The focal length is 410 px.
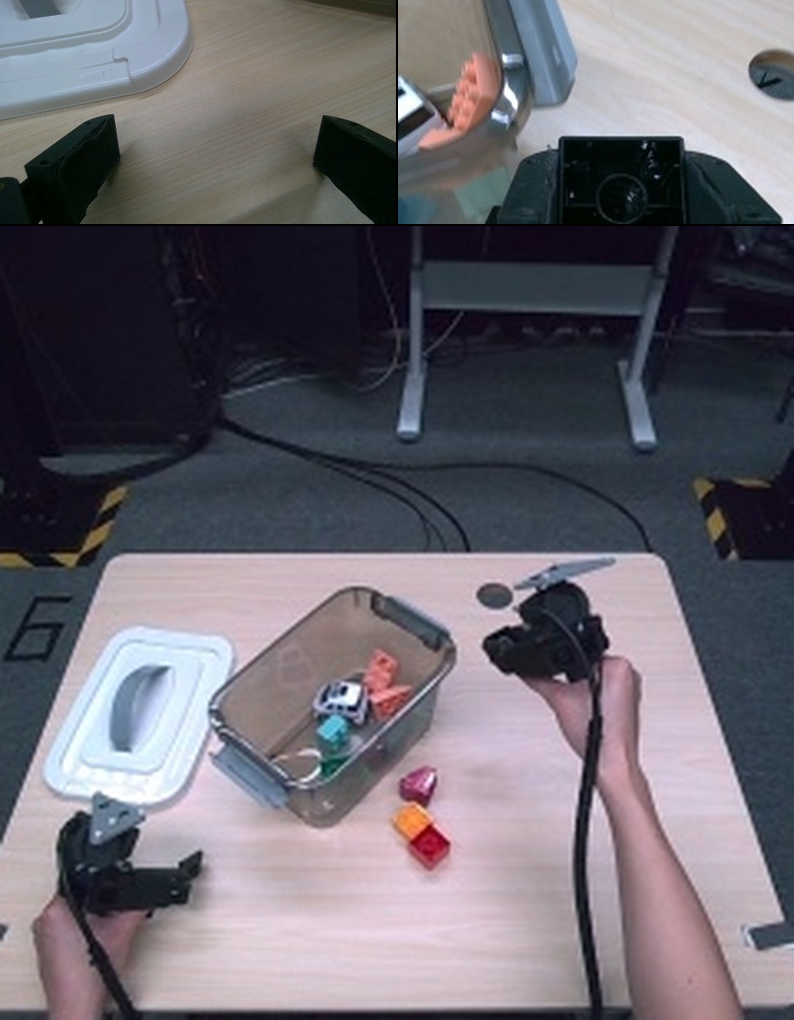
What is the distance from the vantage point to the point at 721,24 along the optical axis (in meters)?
0.344

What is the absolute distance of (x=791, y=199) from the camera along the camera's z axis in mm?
256

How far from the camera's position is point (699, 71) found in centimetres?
31.6

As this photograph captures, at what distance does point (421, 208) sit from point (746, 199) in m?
0.148

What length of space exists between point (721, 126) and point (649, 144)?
0.190 m

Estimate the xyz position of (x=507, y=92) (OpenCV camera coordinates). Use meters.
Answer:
(-0.031, -0.007, 0.144)

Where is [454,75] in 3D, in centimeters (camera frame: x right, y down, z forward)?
(-10.9, -2.8, 31.6)

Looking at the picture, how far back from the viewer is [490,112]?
0.456 ft

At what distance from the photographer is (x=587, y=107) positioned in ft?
0.976

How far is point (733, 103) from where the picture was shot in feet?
0.981

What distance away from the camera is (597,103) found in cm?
30.0

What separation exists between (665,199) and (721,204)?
0.025 m

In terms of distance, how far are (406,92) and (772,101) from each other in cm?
25.1

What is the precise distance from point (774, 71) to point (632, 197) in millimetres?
270

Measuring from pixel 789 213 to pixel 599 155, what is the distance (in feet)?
0.627

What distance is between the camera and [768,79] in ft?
1.062

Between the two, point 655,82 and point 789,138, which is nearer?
point 789,138

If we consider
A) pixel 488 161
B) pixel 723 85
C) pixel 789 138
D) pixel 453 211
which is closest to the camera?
pixel 488 161

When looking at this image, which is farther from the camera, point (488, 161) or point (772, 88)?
point (772, 88)

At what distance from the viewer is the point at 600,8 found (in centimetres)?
35.6

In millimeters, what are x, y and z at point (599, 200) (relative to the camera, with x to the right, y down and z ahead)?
(1, 21, 95)

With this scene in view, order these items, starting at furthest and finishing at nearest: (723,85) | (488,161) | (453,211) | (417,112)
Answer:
(723,85)
(417,112)
(453,211)
(488,161)

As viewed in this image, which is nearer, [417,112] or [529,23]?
[529,23]
